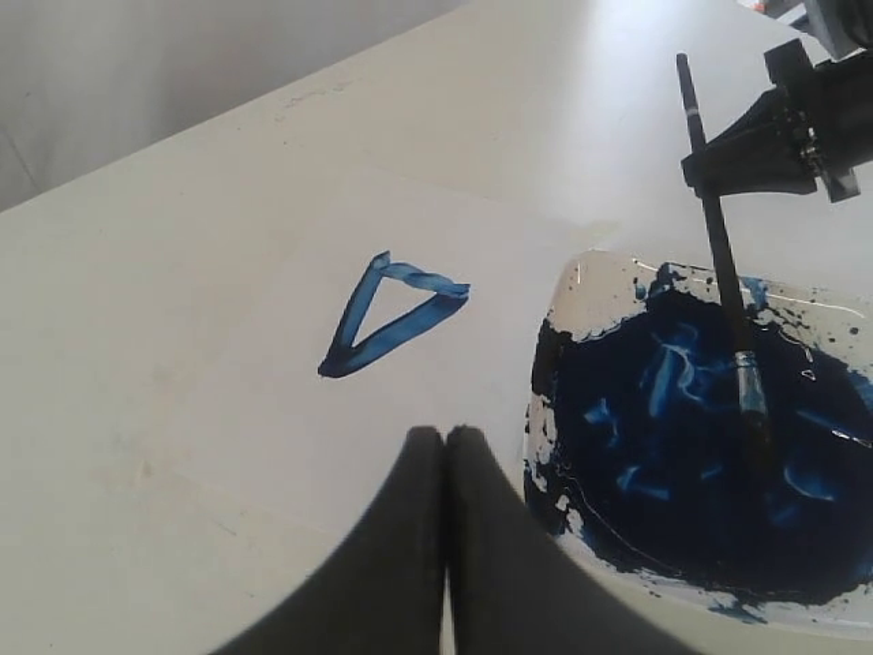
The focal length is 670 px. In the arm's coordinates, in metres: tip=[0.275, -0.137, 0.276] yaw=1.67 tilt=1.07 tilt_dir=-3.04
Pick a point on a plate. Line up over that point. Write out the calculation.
Plate: pixel (649, 485)
Spot straight below the gripper: below the picture
Offset right in the picture ≈ 0.126 m
Offset up in the picture ≈ 0.121 m
Picture right, in the arm's axes = (cos(yaw), sin(yaw)) = (cos(1.67), sin(1.67)) = (-0.099, 0.995)
Picture up, in the arm's axes = (-sin(yaw), cos(yaw)) = (-0.995, -0.099)
Move = offset right * picture right + offset up * picture up = 0.126 * (-0.099, 0.995) + 0.121 * (-0.995, -0.099) = (-0.133, 0.113) m
Target = tip + move = (0.275, -0.137) + (-0.133, 0.113) = (0.142, -0.024) m
Distance to move = sqrt((-0.133)^2 + 0.113^2) = 0.175 m
Lined up before moving (within 0.02 m)? 0.175 >= 0.02, so no
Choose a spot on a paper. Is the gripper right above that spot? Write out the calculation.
Paper: pixel (302, 444)
Spot straight below the gripper: below the picture
Offset right in the picture ≈ -0.083 m
Offset up in the picture ≈ 0.151 m
Picture right, in the arm's axes = (cos(yaw), sin(yaw)) = (cos(1.67), sin(1.67)) = (-0.099, 0.995)
Picture up, in the arm's axes = (-sin(yaw), cos(yaw)) = (-0.995, -0.099)
Move = offset right * picture right + offset up * picture up = -0.083 * (-0.099, 0.995) + 0.151 * (-0.995, -0.099) = (-0.142, -0.098) m
Target = tip + move = (0.275, -0.137) + (-0.142, -0.098) = (0.133, -0.235) m
Distance to move = sqrt((-0.142)^2 + (-0.098)^2) = 0.173 m
Lined up (within 0.02 m)? 0.173 >= 0.02, so no
